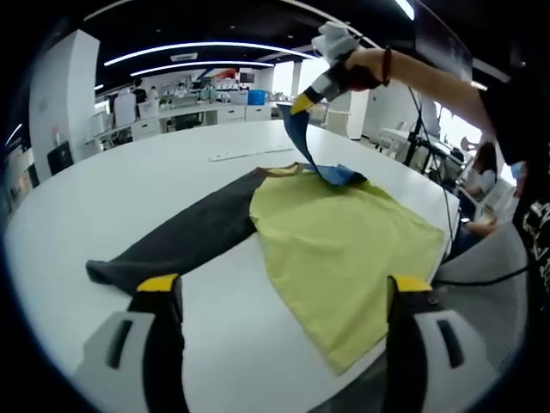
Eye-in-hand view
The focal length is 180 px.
The camera sees pixel 293,275 at a depth of 0.7 ft.
In camera coordinates, pixel 167,86 has a depth of 14.0 ft.
The z-distance from the camera to pixel 270,48 is 13.4 ft.
Measured from the camera, pixel 380,274 is 0.7 ft away.
From the camera's viewpoint, the closer of pixel 236,73 and pixel 252,115 is pixel 252,115.
